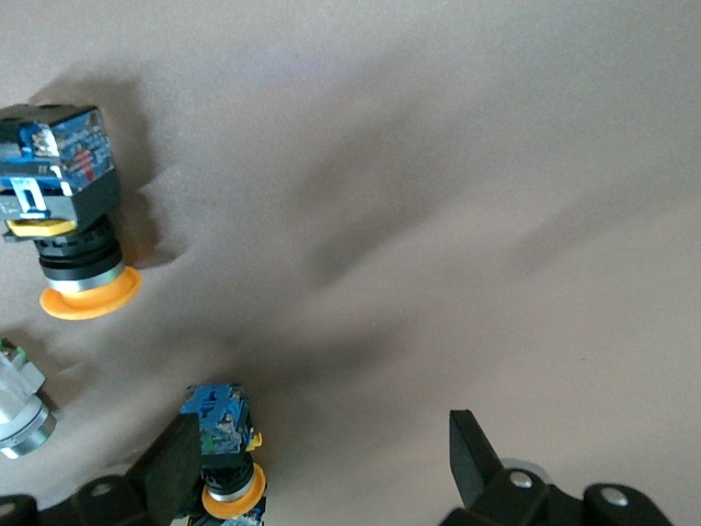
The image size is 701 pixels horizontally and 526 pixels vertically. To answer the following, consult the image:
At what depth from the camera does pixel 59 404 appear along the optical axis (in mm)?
249

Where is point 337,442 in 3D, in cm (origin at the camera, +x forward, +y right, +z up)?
(27.3, -1.0, -11.5)

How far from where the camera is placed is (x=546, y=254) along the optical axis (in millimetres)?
203

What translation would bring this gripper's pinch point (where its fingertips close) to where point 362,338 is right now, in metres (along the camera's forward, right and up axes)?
(0.063, 0.016, 0.021)

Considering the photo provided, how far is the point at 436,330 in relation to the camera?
0.23 metres

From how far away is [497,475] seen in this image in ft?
0.35

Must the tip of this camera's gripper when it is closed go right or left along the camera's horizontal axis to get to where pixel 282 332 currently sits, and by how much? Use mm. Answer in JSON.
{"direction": "left", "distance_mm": 27}

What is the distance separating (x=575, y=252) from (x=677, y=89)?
0.250 feet

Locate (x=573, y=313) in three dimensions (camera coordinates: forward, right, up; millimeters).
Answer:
(222, 116, -26)

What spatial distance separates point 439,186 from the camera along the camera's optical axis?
0.18m

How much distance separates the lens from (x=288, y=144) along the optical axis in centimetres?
17.2

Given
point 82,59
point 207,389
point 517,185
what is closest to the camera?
point 82,59

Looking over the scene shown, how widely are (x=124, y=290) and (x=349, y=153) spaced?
11.2 centimetres

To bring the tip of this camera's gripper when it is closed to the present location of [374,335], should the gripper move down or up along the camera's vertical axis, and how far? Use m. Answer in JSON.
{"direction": "up", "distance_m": 0.022}

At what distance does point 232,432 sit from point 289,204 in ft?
0.41

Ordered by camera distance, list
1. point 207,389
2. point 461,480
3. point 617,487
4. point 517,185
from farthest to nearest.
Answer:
point 207,389, point 517,185, point 461,480, point 617,487

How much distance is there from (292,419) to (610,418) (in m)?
0.20

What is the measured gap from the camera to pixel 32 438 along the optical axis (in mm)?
228

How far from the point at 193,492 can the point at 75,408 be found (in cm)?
8.7

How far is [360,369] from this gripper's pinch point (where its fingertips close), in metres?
0.08

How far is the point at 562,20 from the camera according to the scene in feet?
0.50

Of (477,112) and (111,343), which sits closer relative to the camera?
(477,112)

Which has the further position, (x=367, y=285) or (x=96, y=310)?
(x=367, y=285)

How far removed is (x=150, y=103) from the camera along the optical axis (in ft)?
0.54

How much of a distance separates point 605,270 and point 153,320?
229 mm

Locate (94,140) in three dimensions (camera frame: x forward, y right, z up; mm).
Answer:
(158, -97, 47)

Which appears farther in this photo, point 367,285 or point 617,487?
point 367,285
